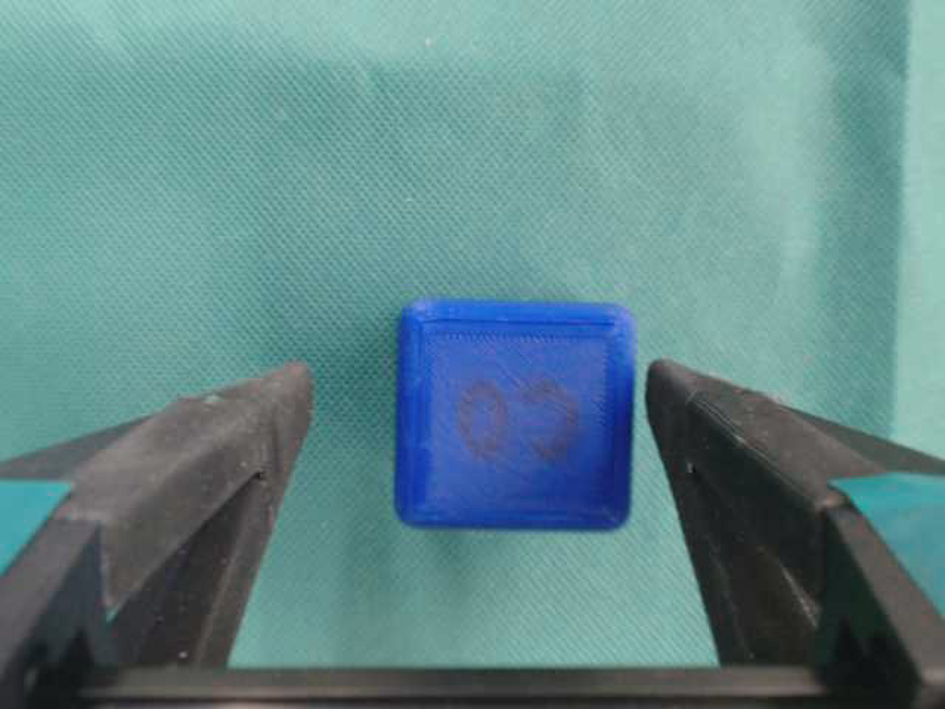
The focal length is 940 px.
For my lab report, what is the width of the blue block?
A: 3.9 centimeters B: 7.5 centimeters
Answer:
A
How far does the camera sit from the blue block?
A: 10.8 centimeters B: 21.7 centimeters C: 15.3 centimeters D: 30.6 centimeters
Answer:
C
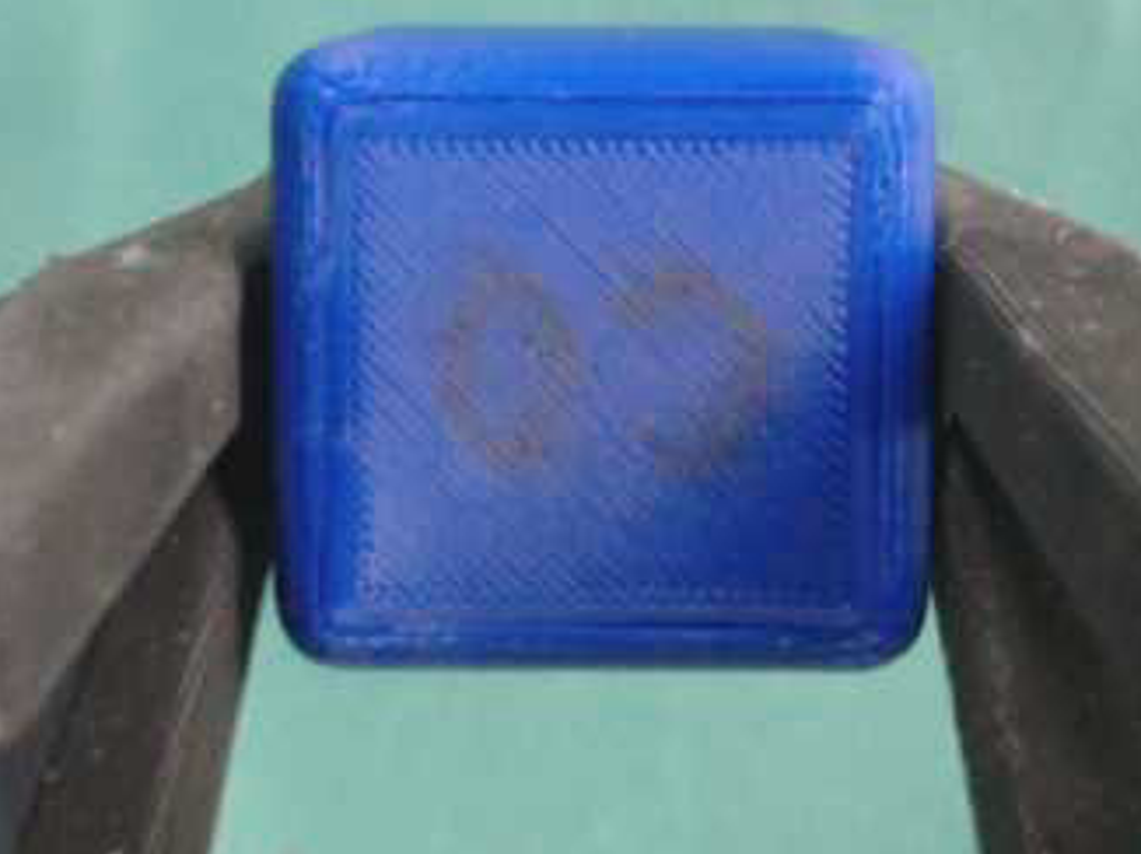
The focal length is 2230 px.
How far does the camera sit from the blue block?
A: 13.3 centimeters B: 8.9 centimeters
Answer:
A
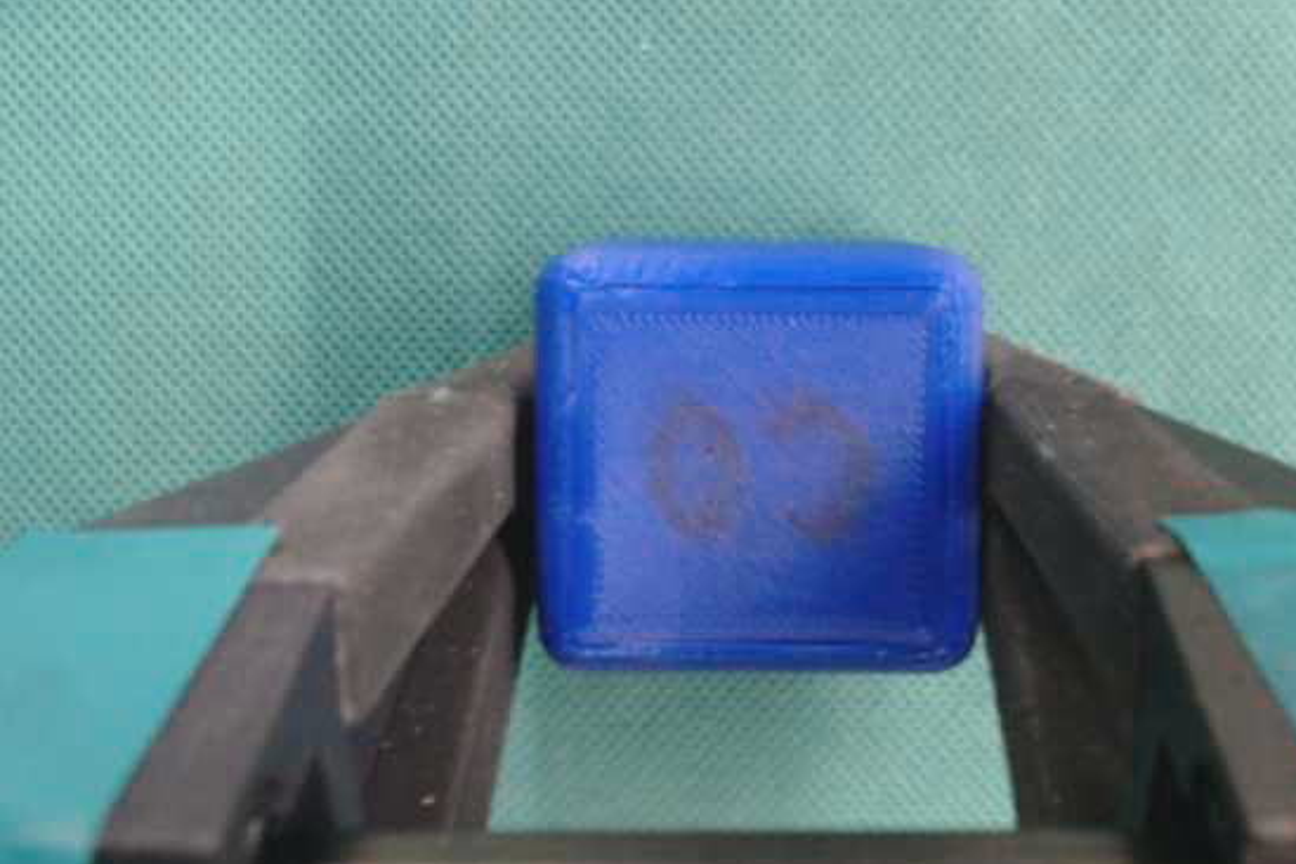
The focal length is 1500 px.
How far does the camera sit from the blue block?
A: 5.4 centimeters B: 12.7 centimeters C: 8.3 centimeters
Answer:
B
